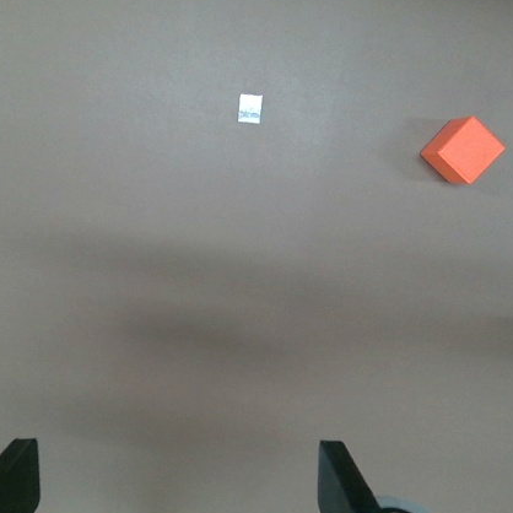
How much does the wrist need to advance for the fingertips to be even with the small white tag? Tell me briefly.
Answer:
Around 378 millimetres to go.
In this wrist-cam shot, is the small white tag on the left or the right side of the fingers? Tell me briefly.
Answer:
right
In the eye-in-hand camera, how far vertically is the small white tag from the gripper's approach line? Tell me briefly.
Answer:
Should be 215 millimetres up.
